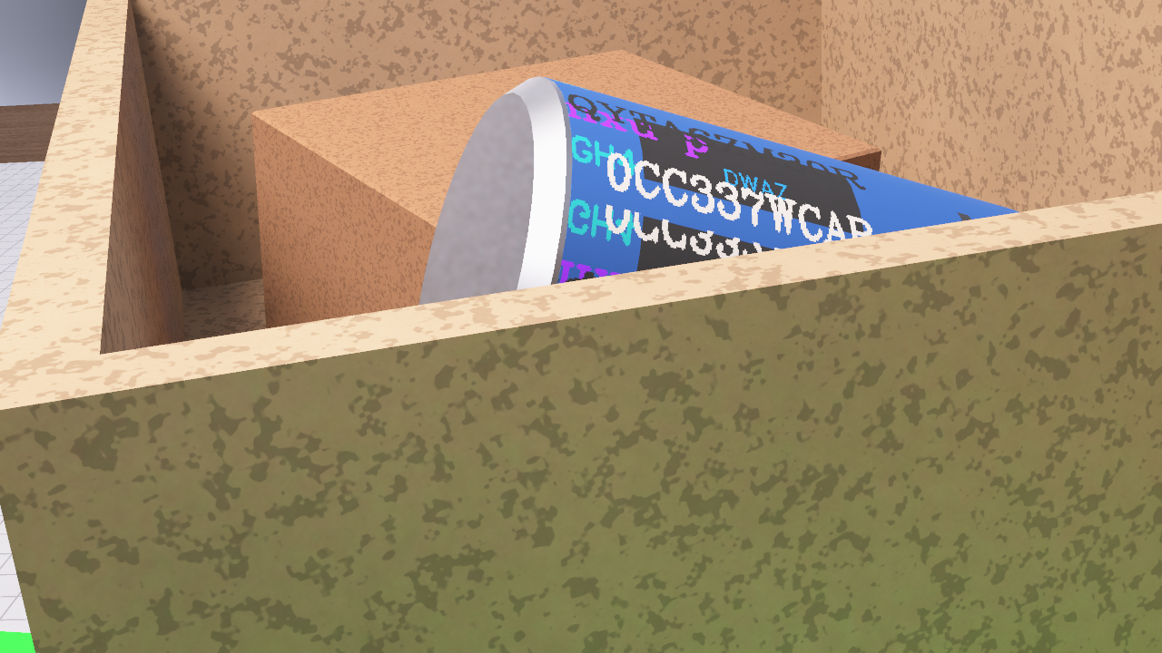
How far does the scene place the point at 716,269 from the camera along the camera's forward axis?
0.209 m

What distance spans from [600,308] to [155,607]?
0.071 m

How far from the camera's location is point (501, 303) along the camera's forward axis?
202 millimetres

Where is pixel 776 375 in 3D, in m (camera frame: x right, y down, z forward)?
(0.028, 0.007, 0.207)

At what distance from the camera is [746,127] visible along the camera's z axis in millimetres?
392

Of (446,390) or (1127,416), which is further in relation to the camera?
(1127,416)

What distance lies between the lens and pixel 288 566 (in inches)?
7.73

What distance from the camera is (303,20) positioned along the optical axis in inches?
21.63

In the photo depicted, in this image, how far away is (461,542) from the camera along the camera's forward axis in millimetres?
202

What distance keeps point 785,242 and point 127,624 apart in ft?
0.395

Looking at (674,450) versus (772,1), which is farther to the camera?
(772,1)

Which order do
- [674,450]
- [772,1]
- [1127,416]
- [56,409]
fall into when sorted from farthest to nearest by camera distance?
[772,1], [1127,416], [674,450], [56,409]

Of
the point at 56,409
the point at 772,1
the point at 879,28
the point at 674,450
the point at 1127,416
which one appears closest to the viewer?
the point at 56,409

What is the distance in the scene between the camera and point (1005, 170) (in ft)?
1.590

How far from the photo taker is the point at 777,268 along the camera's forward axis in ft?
0.683

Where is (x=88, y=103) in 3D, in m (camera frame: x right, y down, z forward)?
(-0.117, -0.053, 0.345)

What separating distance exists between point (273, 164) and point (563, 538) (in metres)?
0.211

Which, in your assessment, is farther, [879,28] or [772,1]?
[772,1]

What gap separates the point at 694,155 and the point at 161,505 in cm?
10.8

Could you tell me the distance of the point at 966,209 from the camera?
0.273 m

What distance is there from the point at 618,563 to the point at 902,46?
0.376m

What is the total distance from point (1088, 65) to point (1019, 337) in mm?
244

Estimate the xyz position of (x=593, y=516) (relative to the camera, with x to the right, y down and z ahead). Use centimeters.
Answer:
(0.2, 2.7, 20.7)
